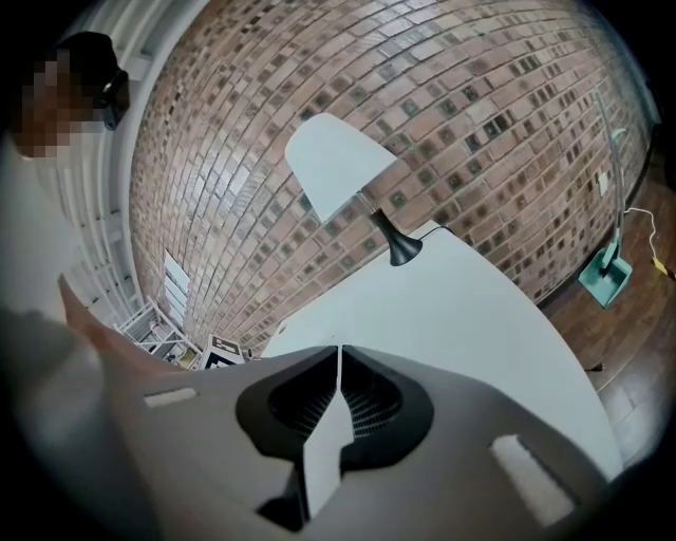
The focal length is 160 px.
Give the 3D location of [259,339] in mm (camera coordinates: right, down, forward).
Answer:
(-550, 478, 967)

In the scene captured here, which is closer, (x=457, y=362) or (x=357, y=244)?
(x=457, y=362)

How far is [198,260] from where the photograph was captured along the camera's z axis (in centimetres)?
73.0

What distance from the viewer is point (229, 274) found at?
71.6cm

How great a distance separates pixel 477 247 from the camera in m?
0.434

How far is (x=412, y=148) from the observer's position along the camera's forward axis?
352mm

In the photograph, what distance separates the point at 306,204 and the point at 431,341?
0.487 metres

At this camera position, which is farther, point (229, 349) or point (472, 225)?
point (472, 225)

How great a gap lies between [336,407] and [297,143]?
454mm

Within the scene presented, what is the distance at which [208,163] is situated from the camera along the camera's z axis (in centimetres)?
46.0

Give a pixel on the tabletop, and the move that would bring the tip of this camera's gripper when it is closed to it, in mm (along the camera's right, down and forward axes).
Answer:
(465,318), offset (160, 7, 55)

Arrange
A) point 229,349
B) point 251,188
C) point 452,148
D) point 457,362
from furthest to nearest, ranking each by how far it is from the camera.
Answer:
point 251,188 → point 452,148 → point 229,349 → point 457,362

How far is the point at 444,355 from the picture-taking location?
0.150 m

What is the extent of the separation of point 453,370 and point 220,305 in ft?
3.885

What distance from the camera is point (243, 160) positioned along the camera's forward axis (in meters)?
0.442

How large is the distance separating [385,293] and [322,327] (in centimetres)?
20.2

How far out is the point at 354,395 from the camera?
3.44 inches

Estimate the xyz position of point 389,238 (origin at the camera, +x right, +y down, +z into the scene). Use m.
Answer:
(0.120, -0.077, 0.378)
